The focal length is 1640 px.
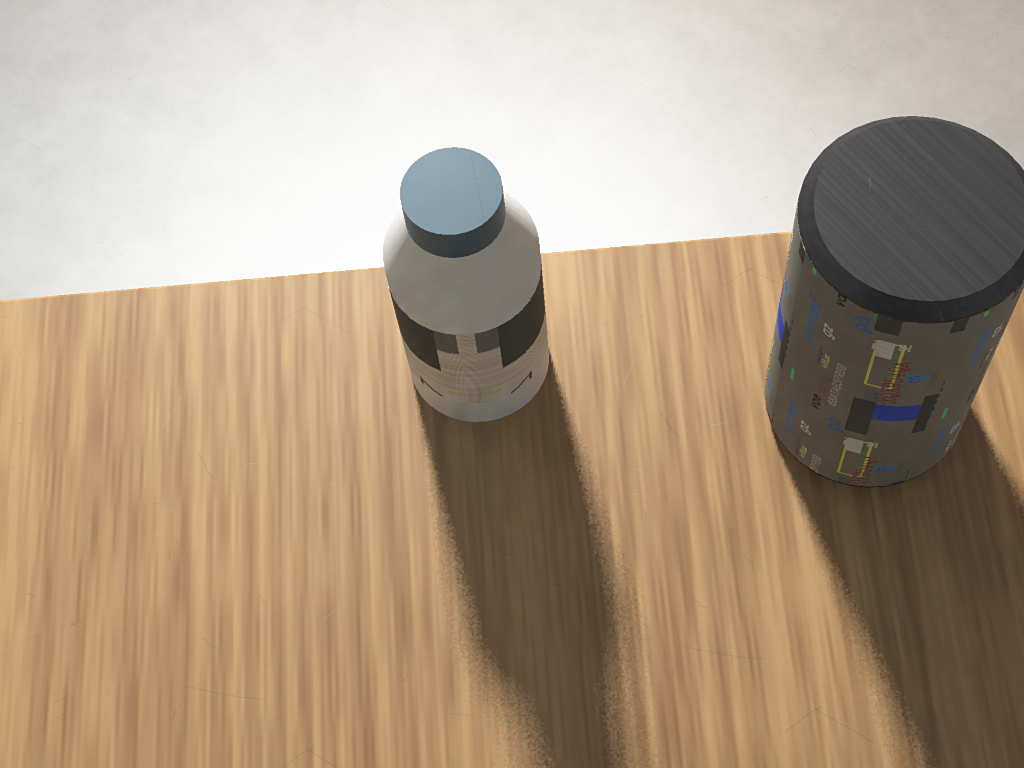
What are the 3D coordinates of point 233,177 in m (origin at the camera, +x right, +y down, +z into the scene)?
(-0.291, -0.216, 1.712)

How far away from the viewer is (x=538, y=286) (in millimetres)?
510

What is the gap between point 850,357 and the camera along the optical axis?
1.519 feet

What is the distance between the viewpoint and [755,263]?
1.903 feet

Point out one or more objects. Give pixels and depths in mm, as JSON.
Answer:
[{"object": "can", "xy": [893, 297], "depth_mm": 433}]

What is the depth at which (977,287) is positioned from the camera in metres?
0.43

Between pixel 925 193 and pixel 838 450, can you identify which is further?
pixel 838 450

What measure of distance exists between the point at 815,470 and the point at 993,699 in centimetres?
9.0

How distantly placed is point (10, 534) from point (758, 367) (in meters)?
0.26

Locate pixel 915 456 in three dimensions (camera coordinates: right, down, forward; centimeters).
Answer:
(12.7, 2.3, 51.7)

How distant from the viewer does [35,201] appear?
171.4 centimetres

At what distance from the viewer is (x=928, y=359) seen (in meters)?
0.45

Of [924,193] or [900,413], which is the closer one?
[924,193]

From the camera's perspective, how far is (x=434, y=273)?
19.09 inches

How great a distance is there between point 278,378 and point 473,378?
8.1 cm

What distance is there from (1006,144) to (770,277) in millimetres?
1191

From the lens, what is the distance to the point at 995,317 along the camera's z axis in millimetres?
444

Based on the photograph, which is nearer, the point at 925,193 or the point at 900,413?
the point at 925,193
